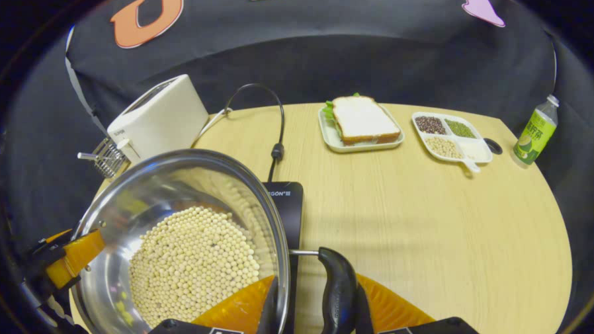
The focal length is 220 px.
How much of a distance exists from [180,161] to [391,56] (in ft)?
1.882

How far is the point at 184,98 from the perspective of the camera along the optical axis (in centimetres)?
40.4

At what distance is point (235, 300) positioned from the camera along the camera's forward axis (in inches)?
3.71

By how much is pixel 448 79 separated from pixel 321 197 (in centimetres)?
58.5

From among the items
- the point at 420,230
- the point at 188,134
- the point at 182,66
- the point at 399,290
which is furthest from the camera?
the point at 182,66

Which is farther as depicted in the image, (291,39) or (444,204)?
(291,39)

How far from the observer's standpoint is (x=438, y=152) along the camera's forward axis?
12.64 inches

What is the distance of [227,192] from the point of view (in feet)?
0.679

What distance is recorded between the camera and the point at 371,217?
0.888 feet

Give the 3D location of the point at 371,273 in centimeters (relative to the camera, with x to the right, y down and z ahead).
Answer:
(8.9, 14.2, 21.3)

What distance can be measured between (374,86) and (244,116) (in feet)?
1.223

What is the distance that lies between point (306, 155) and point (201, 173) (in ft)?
0.669

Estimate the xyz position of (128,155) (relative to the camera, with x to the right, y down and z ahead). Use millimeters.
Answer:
(-317, -40, 310)

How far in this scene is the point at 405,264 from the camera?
0.212 metres

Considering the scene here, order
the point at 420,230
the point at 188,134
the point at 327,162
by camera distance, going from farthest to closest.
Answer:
1. the point at 188,134
2. the point at 327,162
3. the point at 420,230

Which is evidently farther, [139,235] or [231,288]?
[139,235]

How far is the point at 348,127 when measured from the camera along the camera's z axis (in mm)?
357

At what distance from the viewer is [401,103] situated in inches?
22.80

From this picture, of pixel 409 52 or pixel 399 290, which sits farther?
pixel 409 52

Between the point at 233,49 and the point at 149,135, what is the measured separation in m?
0.344

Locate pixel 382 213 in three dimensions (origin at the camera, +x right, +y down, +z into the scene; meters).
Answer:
(0.119, 0.072, 0.272)

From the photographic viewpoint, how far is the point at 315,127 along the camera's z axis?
0.431 metres

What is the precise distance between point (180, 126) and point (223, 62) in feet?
0.852
